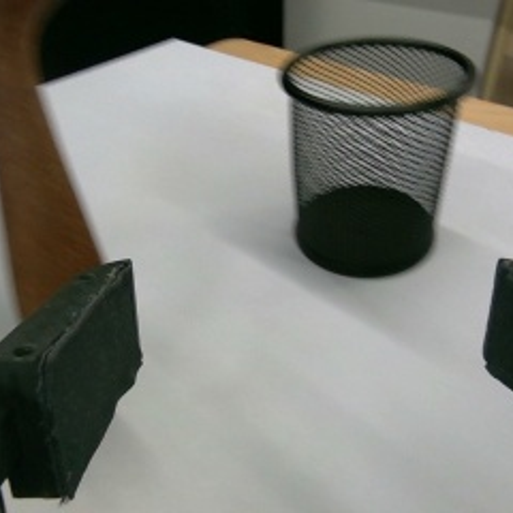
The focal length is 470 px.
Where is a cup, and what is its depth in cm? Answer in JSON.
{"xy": [375, 90], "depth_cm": 25.7}
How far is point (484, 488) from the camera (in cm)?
16.9
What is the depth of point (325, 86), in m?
0.252
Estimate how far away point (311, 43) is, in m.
1.680
